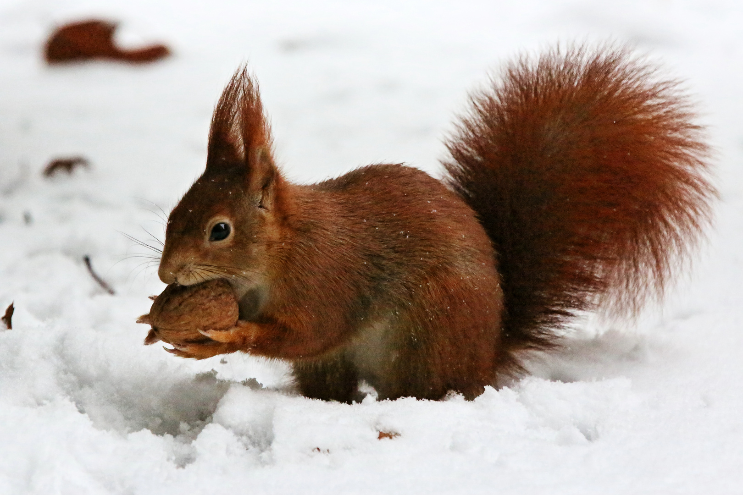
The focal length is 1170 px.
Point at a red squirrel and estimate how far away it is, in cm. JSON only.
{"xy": [457, 238], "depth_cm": 47.2}
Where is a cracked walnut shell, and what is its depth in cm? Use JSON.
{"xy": [191, 311], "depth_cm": 43.9}
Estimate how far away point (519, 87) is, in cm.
51.9
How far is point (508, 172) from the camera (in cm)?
50.5
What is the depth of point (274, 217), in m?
0.456
